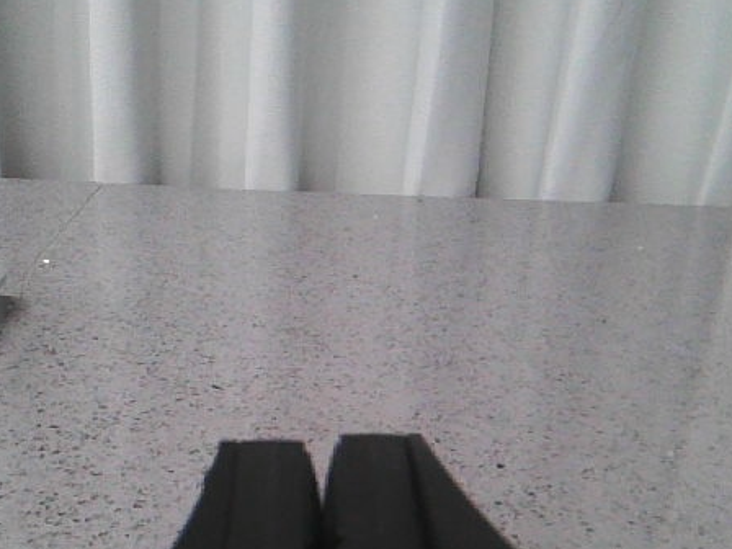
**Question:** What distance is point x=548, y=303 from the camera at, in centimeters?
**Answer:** Somewhere near 48.9 cm.

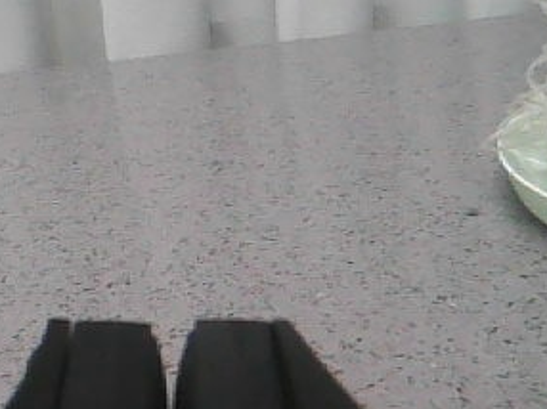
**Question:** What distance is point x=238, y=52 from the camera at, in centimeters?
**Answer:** Somewhere near 68.5 cm.

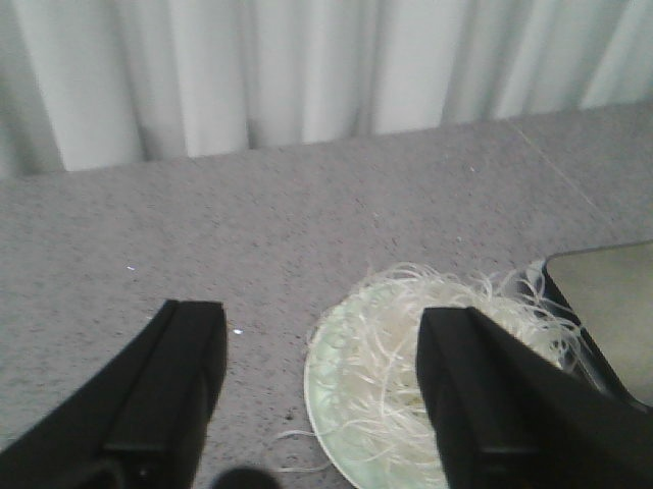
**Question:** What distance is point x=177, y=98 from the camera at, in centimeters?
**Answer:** Somewhere near 56.5 cm.

